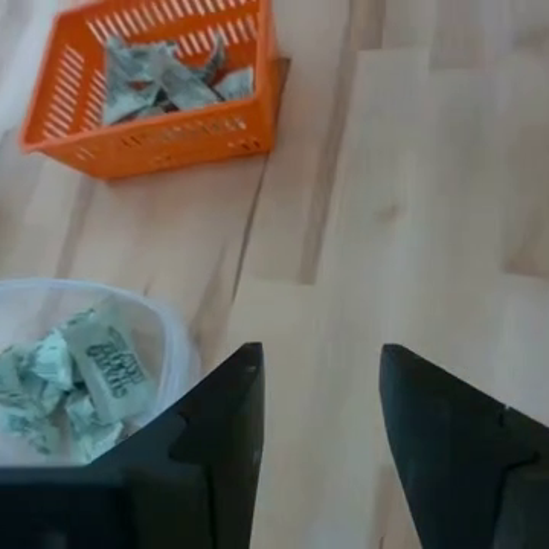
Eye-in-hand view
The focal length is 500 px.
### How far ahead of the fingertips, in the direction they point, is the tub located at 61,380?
Approx. 4.8 inches.

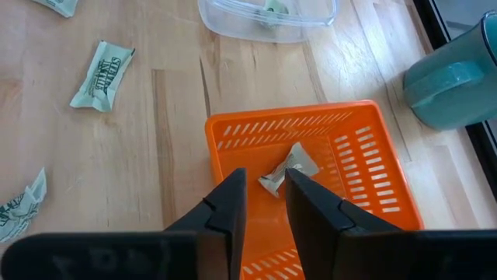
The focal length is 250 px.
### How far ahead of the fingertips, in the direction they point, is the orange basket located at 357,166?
Approx. 4.5 inches.

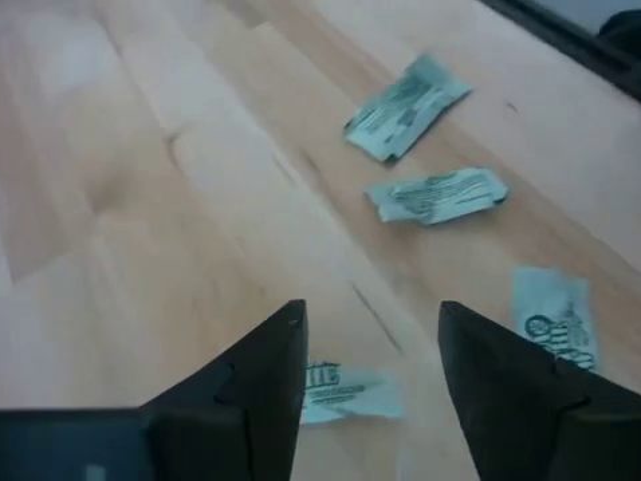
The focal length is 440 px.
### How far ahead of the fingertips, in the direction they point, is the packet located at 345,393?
Approx. 0.8 inches.

